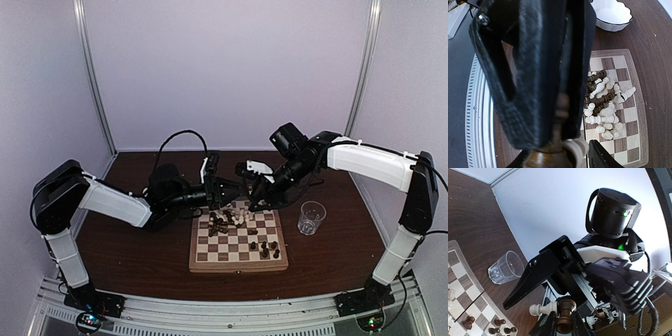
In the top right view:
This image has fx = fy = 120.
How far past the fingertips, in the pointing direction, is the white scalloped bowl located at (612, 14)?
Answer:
approximately 32.3 cm
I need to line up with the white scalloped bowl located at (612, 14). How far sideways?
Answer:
right: 16.5 cm
